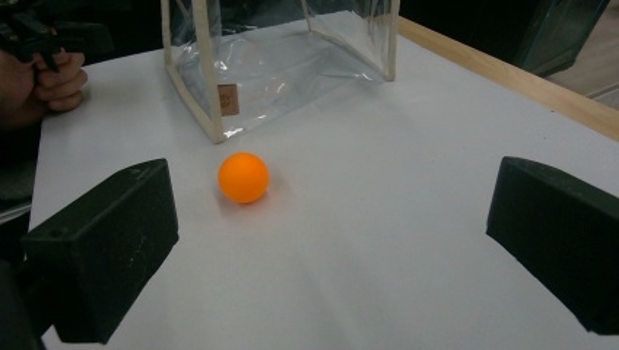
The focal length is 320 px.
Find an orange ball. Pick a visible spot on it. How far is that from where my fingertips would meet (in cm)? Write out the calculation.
Where the fingertips would meet: at (334, 193), depth ≈ 11.2 cm
Orange ball: at (244, 171), depth ≈ 24.1 cm
Forward = object depth - fingertip depth = 24.1 - 11.2 = 12.9 cm
Right of the fingertips ≈ -5.8 cm
Down from the fingertips ≈ -0.9 cm
Total distance = sqrt(forward^2 + right^2 + down^2) = sqrt(12.9^2 + (-5.8)^2 + (-0.9)^2) = 14.2 cm
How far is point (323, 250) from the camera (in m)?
0.228
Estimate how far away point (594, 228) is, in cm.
6.2
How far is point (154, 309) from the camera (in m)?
0.201
